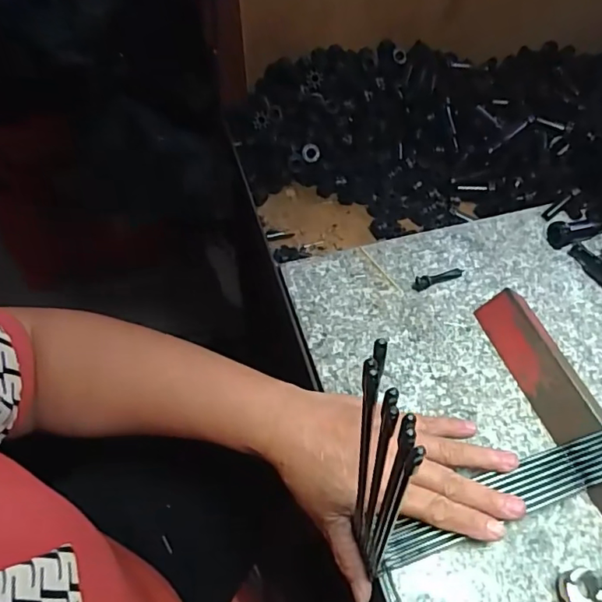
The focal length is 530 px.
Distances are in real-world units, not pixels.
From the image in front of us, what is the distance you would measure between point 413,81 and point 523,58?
8.19 inches

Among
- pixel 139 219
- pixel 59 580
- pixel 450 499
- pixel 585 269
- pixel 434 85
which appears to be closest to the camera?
pixel 59 580

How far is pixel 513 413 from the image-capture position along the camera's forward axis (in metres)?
0.390

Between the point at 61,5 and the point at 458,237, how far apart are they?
0.862 meters

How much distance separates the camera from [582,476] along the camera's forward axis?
0.339 metres

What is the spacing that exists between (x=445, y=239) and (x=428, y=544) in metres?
0.276

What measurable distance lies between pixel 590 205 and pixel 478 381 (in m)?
0.248

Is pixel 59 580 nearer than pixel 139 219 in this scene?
Yes

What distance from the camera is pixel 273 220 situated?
0.545 m

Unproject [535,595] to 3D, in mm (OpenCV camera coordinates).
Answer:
(147, 184, 318)

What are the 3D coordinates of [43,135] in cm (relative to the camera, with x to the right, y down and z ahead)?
(-63.3, -40.9, 134.6)

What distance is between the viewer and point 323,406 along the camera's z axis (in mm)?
364

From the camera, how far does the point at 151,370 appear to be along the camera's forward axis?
36.7cm

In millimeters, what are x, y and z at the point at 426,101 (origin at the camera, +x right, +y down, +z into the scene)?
(140, -222, 577)

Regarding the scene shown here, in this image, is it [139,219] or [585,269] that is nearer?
[585,269]

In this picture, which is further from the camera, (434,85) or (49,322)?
(434,85)

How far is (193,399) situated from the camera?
359 millimetres

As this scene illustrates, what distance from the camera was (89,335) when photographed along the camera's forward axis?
1.254ft

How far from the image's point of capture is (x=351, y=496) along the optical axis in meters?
0.330

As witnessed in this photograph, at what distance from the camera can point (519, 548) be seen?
1.095ft

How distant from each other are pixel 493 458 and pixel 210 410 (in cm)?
19.2

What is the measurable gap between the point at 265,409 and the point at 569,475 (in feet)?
0.684

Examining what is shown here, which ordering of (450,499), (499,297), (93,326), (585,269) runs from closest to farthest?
1. (450,499)
2. (93,326)
3. (499,297)
4. (585,269)
